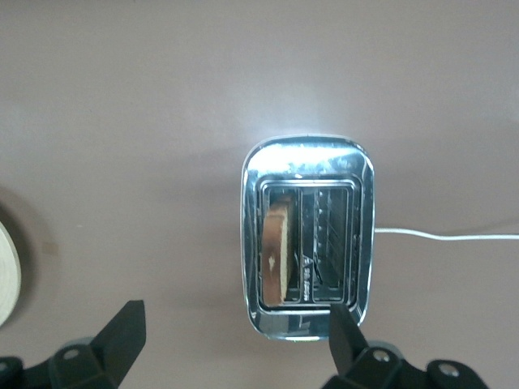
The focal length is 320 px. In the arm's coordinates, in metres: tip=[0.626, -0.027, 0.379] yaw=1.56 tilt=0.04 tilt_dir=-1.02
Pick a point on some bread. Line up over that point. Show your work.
Bread: pixel (278, 223)
Going straight down, the gripper lands at: (257, 223)
Error right in the image ≈ 0.024 m
Error up in the image ≈ 0.008 m
Image right, in the arm's axes = (cos(yaw), sin(yaw)) = (cos(1.56), sin(1.56)) = (0.011, 1.000)
Image up, in the arm's axes = (-sin(yaw), cos(yaw)) = (-1.000, 0.011)
Move = error right × image right + error up × image up = 0.024 × (0.011, 1.000) + 0.008 × (-1.000, 0.011) = (-0.008, 0.024) m
New position = tip + move = (0.626, -0.027) + (-0.008, 0.024) = (0.618, -0.003) m
Distance to move = √((-0.008)² + 0.024²) = 0.025 m
Already lined up (within 0.02 m)? 0.025 ≥ 0.02, so no
